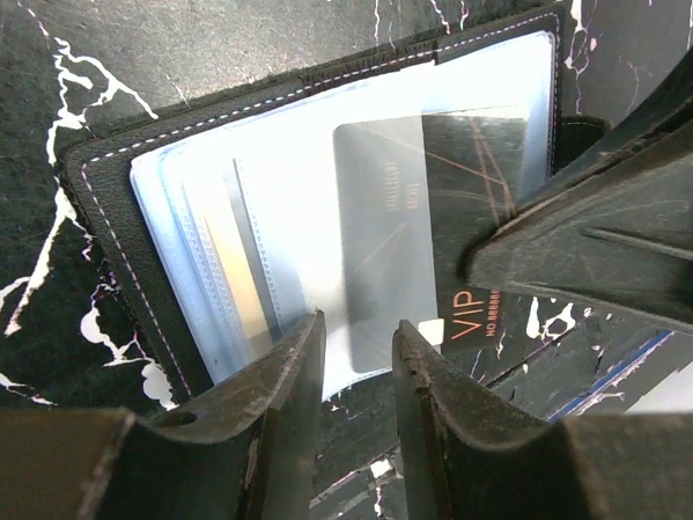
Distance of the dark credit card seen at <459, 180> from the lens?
150 mm

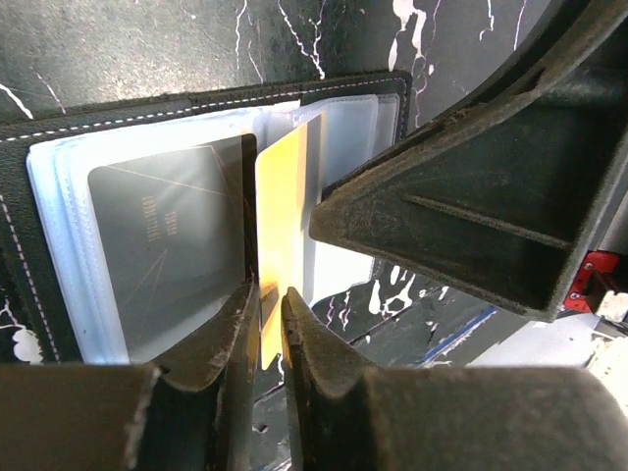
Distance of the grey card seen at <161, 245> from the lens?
127 mm

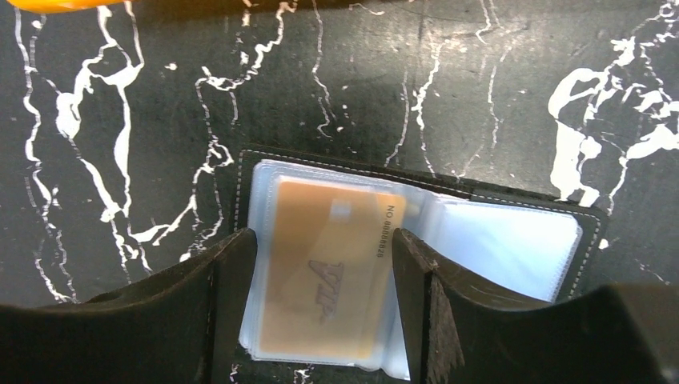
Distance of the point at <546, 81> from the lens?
132 mm

